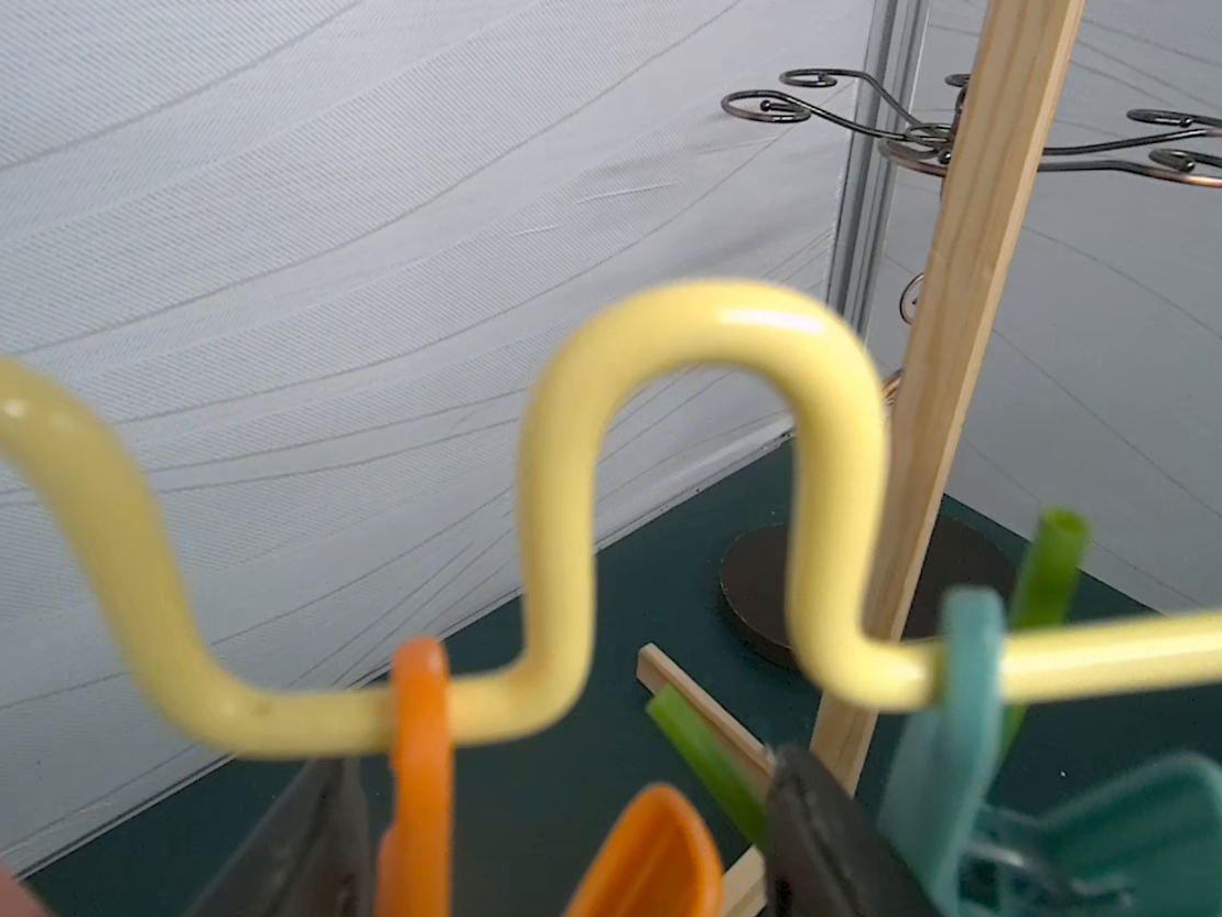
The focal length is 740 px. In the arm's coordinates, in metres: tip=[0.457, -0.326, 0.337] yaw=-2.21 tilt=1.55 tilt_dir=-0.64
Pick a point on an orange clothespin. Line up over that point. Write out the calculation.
Orange clothespin: pixel (421, 791)
Going straight down, the gripper lands at: (570, 787)
Offset right in the picture ≈ -0.016 m
Offset up in the picture ≈ -0.009 m
Picture right, in the arm's axes = (cos(yaw), sin(yaw)) = (cos(-2.21), sin(-2.21)) = (-0.597, -0.803)
Picture up, in the arm's axes = (-sin(yaw), cos(yaw)) = (0.803, -0.597)
Move = offset right · picture right + offset up · picture up = -0.016 · (-0.597, -0.803) + (-0.009) · (0.803, -0.597) = (0.002, 0.018) m
New position = tip + move = (0.457, -0.326) + (0.002, 0.018) = (0.459, -0.308) m
Length of the move = √(0.002² + 0.018²) = 0.018 m
Lined up already (within 0.02 m)? 0.018 < 0.02, so yes
